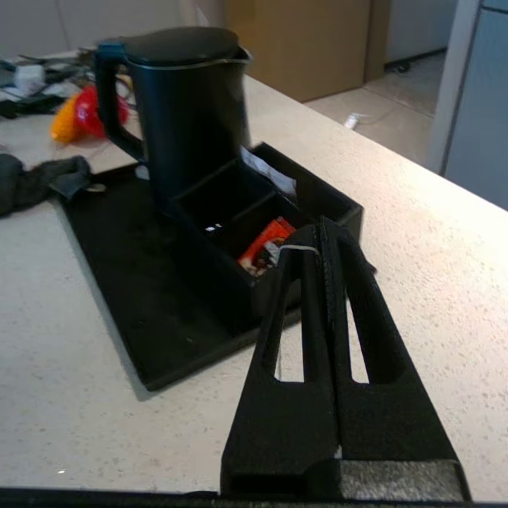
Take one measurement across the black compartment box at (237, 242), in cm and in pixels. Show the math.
Physical span ≈ 16.8 cm
Edge pixels: (190, 283), (315, 176)
Apparent span = √((315 - 190)² + (283 - 176)²) = 165 px
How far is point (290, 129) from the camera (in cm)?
71.9
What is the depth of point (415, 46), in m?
2.93
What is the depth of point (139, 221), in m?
0.55
